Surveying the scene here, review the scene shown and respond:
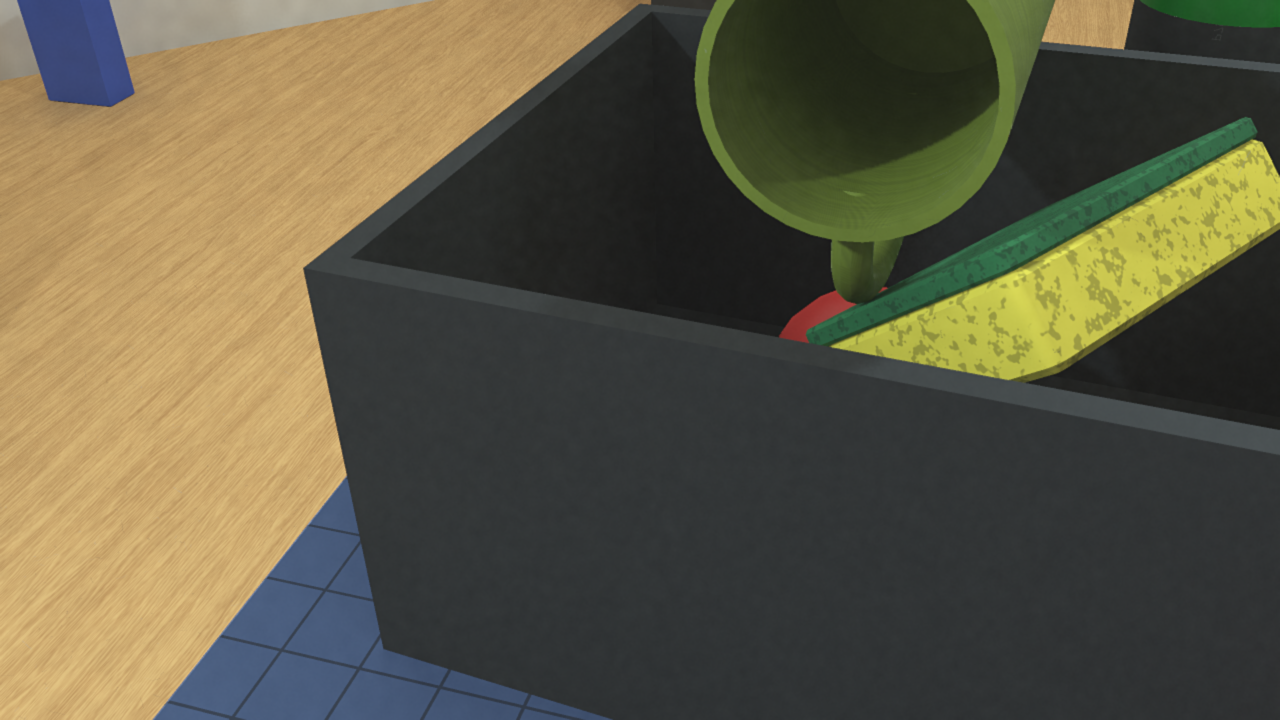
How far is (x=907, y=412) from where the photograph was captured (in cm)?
21.6

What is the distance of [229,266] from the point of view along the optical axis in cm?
227.5

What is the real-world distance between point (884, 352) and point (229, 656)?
7.67 inches

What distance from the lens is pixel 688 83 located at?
16.13 inches

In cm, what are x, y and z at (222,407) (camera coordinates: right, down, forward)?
(-67.3, 7.7, 188.1)

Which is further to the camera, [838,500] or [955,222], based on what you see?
[955,222]

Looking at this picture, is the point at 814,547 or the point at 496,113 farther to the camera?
the point at 496,113

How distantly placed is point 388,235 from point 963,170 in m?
0.130

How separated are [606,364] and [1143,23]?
304 millimetres

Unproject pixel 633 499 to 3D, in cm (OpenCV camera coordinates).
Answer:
(-0.1, 3.0, 25.5)

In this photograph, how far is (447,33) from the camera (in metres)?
3.429

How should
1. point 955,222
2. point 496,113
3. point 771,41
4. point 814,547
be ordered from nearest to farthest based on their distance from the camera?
1. point 814,547
2. point 771,41
3. point 955,222
4. point 496,113

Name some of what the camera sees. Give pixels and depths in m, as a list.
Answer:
- sponge [1075,266]: 0.259 m

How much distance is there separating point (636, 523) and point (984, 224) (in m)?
0.199

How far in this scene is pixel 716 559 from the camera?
0.255m

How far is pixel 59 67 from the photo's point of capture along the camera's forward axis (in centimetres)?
297.4

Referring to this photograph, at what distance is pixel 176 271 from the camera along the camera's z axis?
89.11 inches

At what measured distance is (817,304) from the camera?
352 mm
